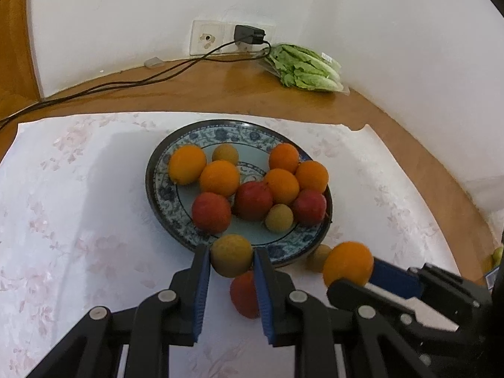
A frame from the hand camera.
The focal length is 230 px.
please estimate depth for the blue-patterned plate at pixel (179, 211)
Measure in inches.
7.2 in
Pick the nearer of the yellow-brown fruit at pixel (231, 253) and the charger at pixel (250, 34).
the yellow-brown fruit
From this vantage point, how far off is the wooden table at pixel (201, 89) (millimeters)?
357 mm
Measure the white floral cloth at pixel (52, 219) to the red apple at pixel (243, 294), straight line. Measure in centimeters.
17.1 cm
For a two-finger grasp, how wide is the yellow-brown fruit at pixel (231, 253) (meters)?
0.021 m
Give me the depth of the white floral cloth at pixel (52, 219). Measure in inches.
6.1 in
